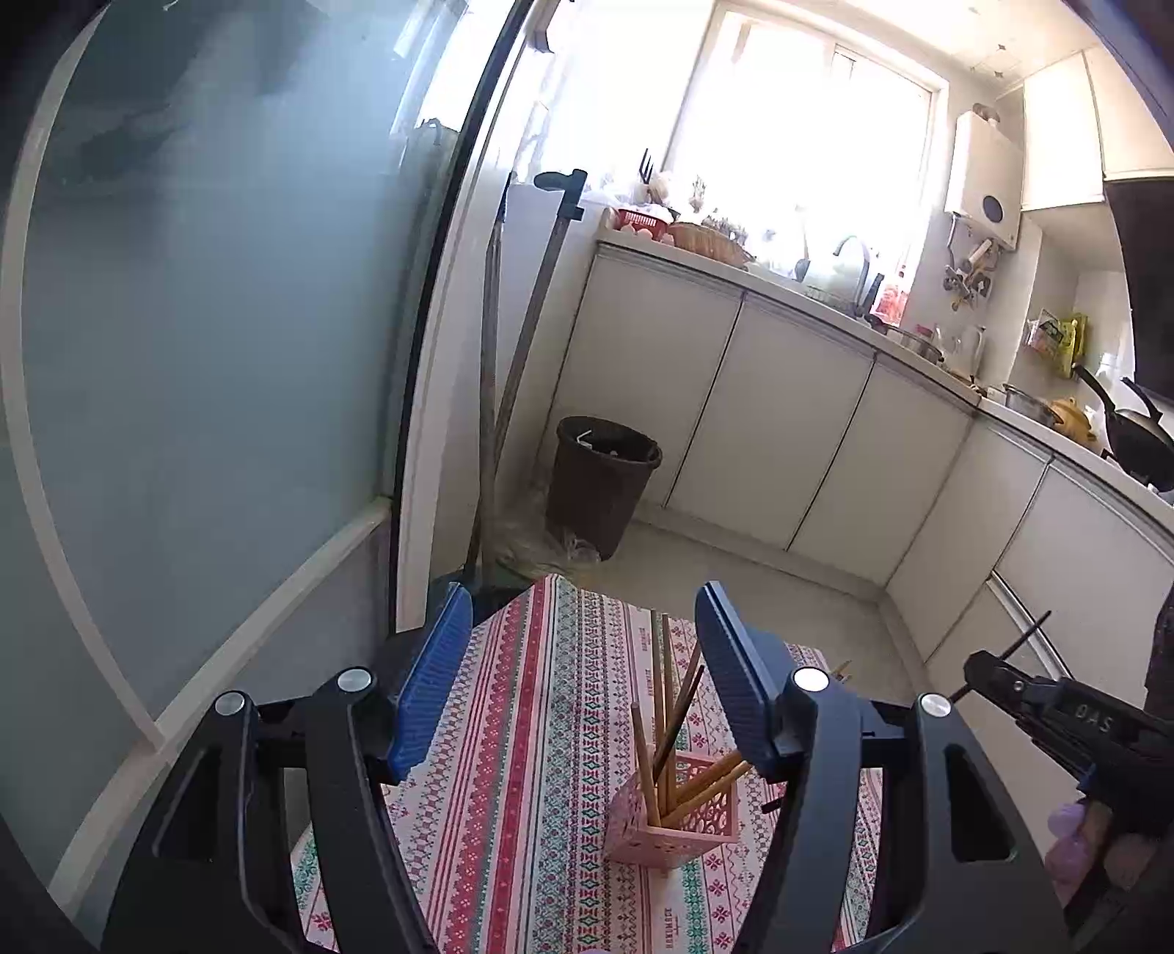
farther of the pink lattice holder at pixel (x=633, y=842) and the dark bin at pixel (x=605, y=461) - The dark bin
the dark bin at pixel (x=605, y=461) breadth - 21.3 cm
